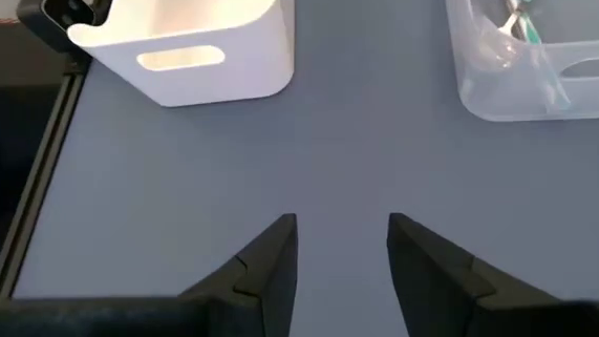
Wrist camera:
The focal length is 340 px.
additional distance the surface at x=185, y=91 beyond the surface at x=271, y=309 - 19.8 centimetres
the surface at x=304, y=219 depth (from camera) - 23.1 centimetres
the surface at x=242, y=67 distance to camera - 23.5 centimetres
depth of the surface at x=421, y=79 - 25.5 centimetres
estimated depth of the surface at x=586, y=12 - 24.7 centimetres
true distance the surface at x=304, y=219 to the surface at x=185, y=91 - 13.3 centimetres
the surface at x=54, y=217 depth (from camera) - 27.3 centimetres
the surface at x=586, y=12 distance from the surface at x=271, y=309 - 31.8 centimetres
